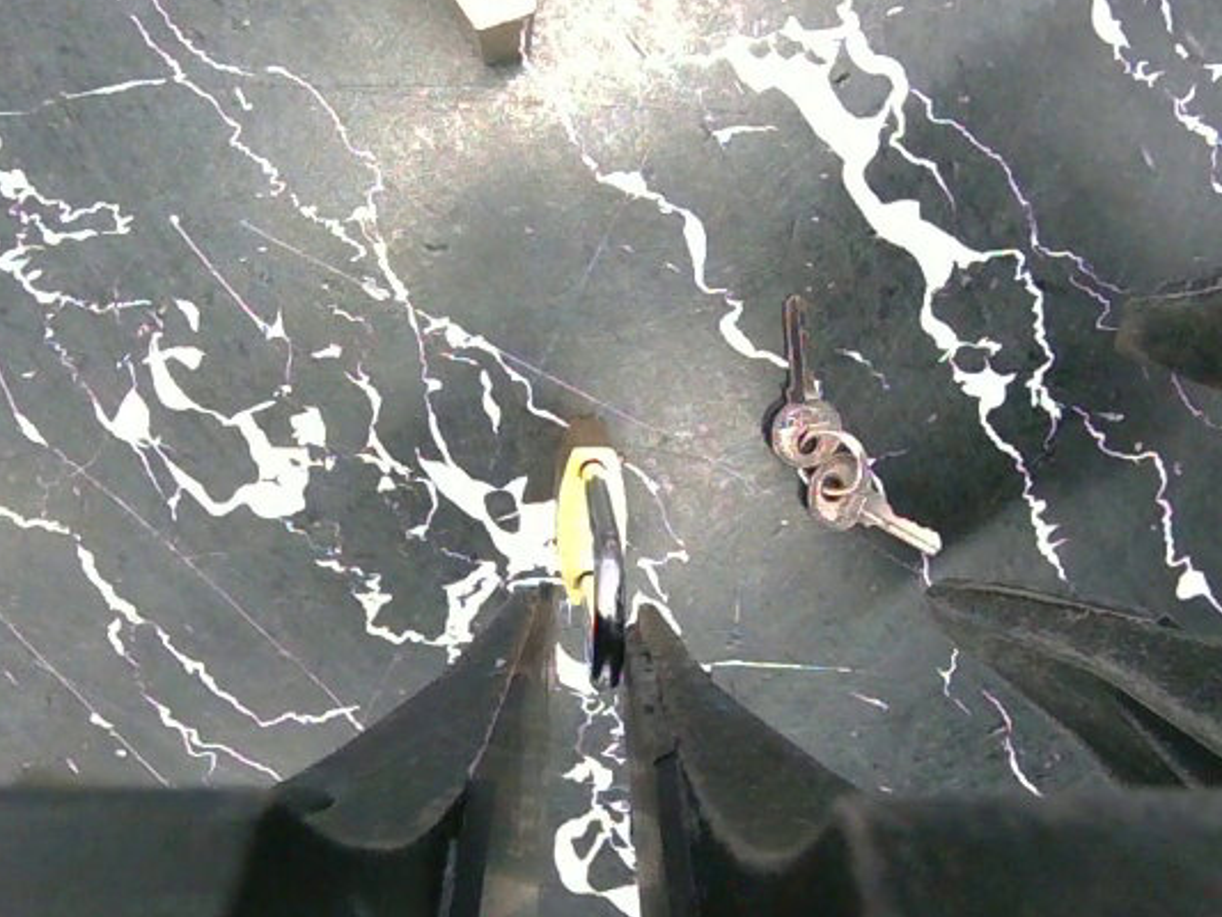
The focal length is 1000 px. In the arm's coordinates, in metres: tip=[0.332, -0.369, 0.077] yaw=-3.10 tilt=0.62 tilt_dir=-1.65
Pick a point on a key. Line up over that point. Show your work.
Key: at (842, 489)
Spot straight below the gripper: (568, 527)
Gap right in the image ≈ 0.057 m
Gap up in the image ≈ 0.003 m
Image right, in the arm's axes = (cos(yaw), sin(yaw)) = (cos(-3.10), sin(-3.10)) = (-0.999, -0.042)
Image up, in the arm's axes = (-sin(yaw), cos(yaw)) = (0.042, -0.999)
Move = gap right · image right + gap up · image up = 0.057 · (-0.999, -0.042) + 0.003 · (0.042, -0.999) = (-0.057, -0.005) m
Goal = tip + move = (0.332, -0.369) + (-0.057, -0.005) = (0.275, -0.374) m
Distance to move = √((-0.057)² + (-0.005)²) = 0.057 m
Lined up to begin with (within 0.02 m)? 0.057 ≥ 0.02, so no
